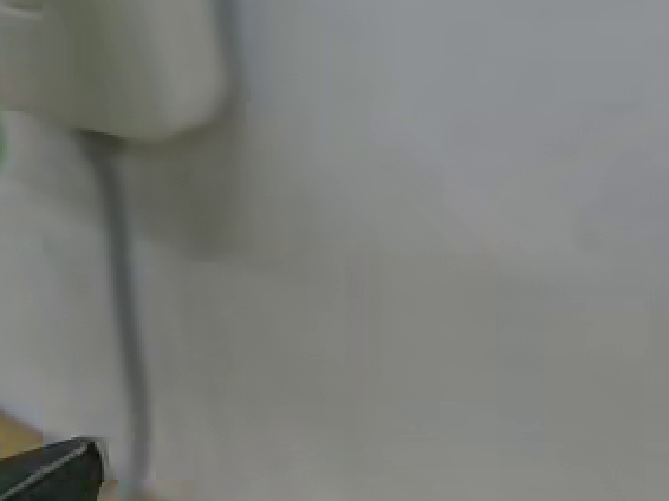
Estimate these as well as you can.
Measured in 3D, the distance from point (x=50, y=112) to point (x=221, y=154) is 41 mm.
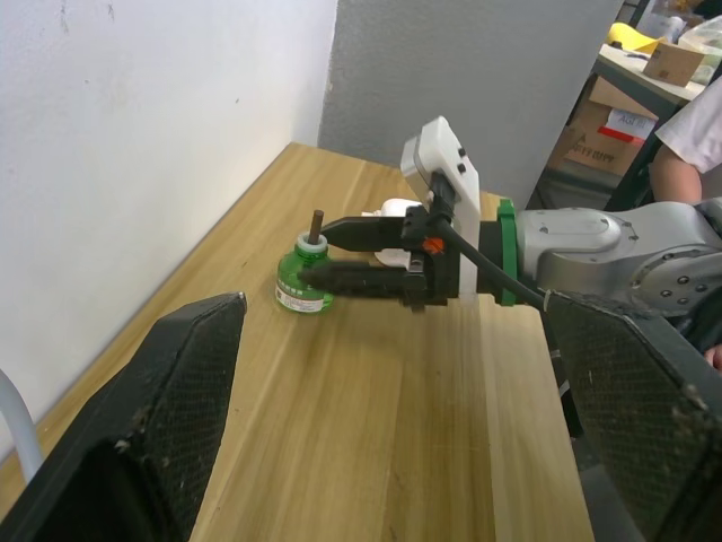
Measured in 3D, the distance from point (x=240, y=201) to point (x=522, y=228) is 272 mm.
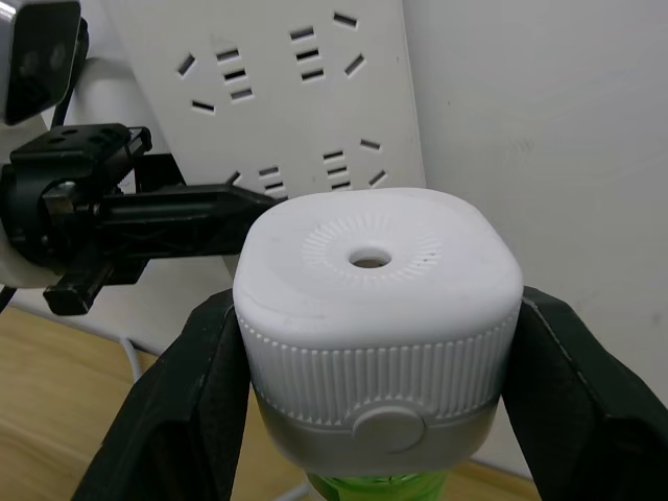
Measured in 3D, the distance from point (x=76, y=366) to point (x=62, y=308) is 302 mm.
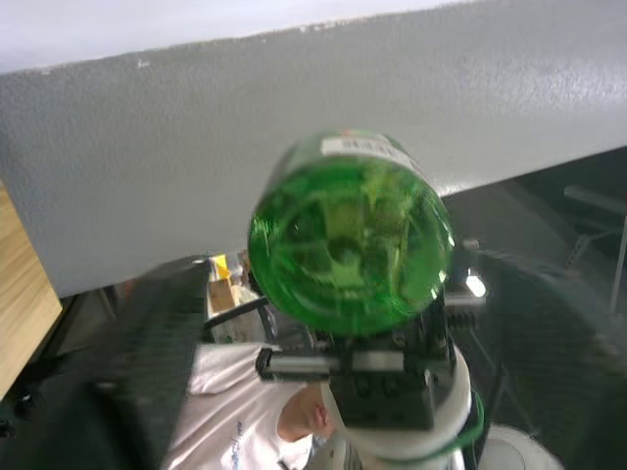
Measured in 3D, the distance from point (x=58, y=188) to point (x=366, y=33) is 555 mm.
